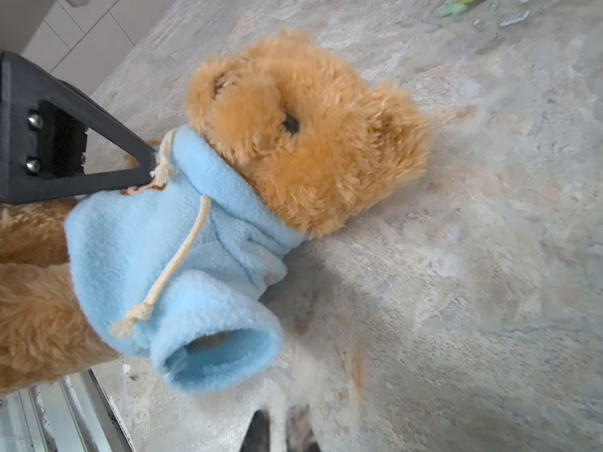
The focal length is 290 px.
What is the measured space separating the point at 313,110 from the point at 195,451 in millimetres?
204

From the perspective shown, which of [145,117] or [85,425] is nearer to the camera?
[85,425]

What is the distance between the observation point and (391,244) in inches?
7.84

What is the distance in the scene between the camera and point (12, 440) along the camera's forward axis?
20.7 centimetres

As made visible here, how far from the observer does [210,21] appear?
18.34 inches

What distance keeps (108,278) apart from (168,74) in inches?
15.25

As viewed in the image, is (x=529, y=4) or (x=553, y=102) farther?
(x=529, y=4)

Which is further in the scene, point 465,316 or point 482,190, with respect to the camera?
point 482,190

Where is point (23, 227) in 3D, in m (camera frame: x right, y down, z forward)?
(-0.164, 0.001, 0.158)

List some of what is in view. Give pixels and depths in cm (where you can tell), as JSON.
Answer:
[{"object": "cream drawstring", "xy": [181, 252], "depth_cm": 13.3}, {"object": "sleeve", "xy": [218, 352]}]

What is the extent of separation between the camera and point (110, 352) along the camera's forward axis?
15.4cm

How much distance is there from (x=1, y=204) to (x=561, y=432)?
0.303 metres

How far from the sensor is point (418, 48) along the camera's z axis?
0.283 meters

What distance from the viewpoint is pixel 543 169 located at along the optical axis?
19.5cm

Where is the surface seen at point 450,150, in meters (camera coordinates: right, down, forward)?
(0.101, -0.047, 0.222)

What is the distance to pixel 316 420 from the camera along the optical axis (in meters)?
0.159

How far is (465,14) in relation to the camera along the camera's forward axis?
0.283 metres

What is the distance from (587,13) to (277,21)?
0.955 ft
